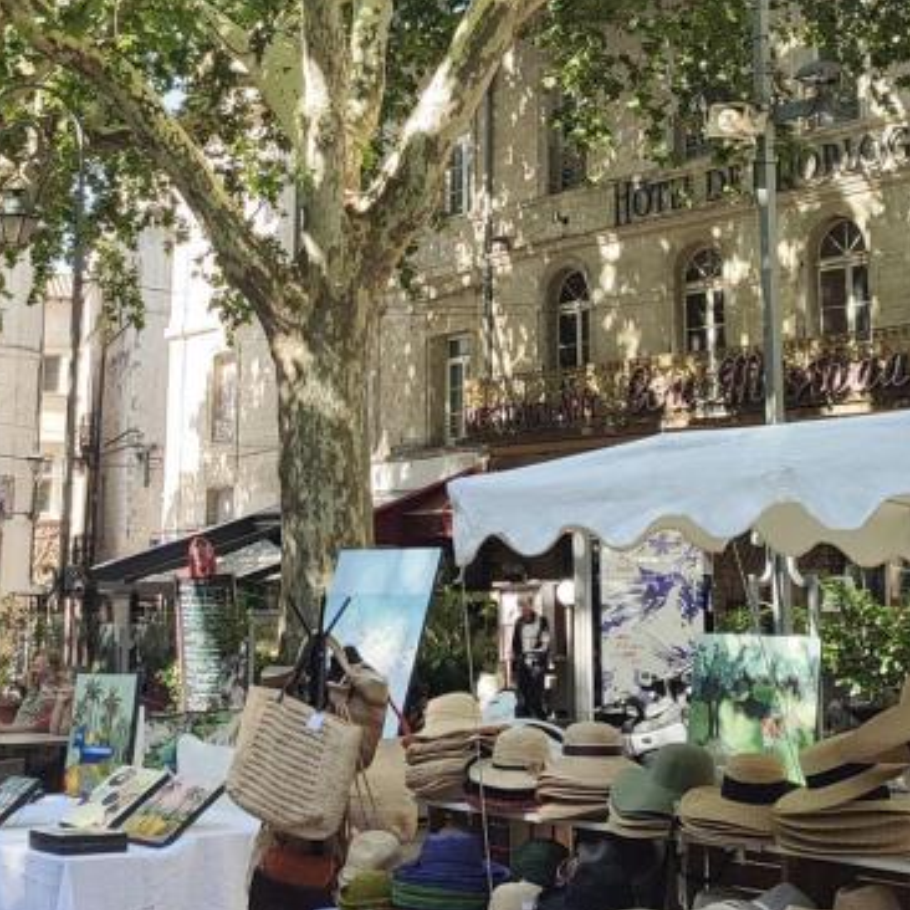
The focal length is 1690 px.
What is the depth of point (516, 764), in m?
6.527
